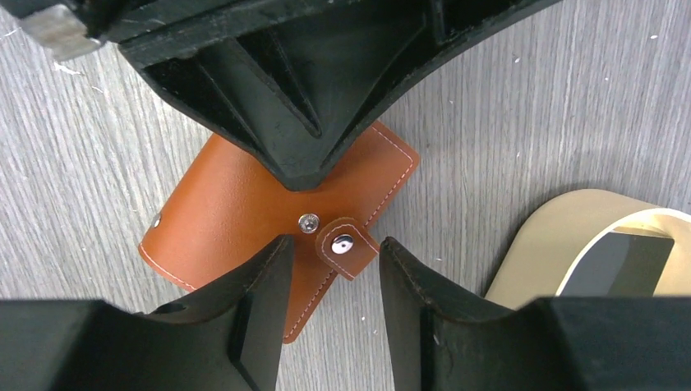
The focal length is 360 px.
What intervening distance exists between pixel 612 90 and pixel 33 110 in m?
0.26

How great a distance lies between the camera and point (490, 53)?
0.16 m

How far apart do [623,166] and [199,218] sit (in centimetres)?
21.3

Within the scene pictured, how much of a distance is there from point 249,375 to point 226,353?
0.01m

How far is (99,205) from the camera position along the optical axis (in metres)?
0.15

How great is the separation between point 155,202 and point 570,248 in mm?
179

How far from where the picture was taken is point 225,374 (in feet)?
0.20

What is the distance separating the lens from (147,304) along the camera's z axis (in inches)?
6.53

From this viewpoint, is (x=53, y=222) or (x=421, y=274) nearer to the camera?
(x=421, y=274)

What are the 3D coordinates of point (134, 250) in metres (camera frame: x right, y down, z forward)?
(-0.095, 0.025, 0.158)

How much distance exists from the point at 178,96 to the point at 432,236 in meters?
0.14

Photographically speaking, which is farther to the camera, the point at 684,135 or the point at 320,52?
the point at 684,135

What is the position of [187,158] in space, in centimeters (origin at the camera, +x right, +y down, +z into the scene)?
(-6.7, -1.6, 15.0)

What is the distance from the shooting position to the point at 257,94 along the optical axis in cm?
9.6

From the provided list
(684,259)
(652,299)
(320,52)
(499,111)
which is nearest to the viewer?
(652,299)

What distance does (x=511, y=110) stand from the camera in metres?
0.17

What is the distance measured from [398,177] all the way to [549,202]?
84 millimetres

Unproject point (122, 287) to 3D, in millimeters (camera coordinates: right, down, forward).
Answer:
(-103, 42, 161)

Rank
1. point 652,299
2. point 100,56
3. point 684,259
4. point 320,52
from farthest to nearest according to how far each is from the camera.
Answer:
point 684,259, point 100,56, point 320,52, point 652,299

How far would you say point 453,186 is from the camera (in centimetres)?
17.6

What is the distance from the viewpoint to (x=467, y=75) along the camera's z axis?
16.0cm

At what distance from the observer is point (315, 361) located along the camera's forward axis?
0.634 ft

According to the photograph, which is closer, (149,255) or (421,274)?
(421,274)
